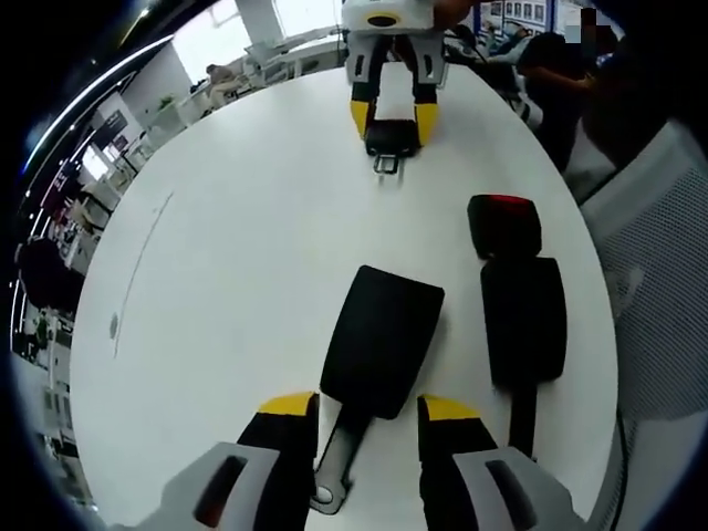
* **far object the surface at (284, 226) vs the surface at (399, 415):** The surface at (284, 226).
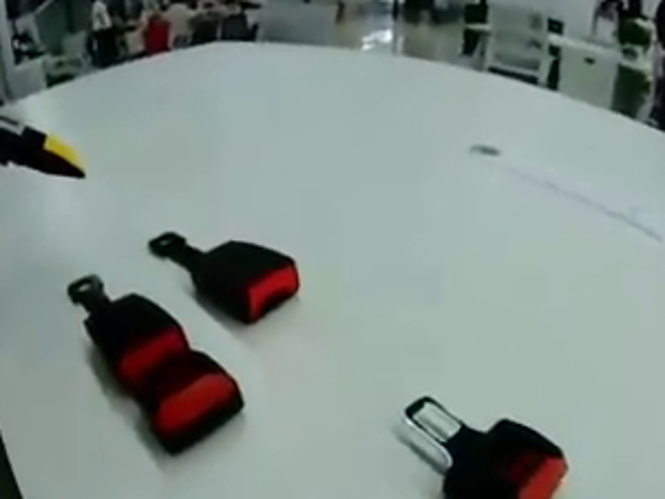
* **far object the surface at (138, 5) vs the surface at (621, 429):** The surface at (138, 5).
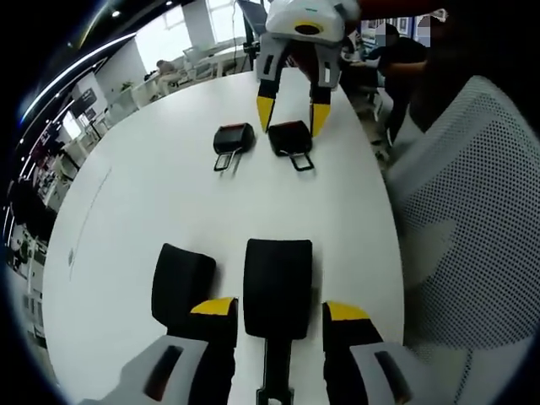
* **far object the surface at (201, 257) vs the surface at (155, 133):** The surface at (155, 133).
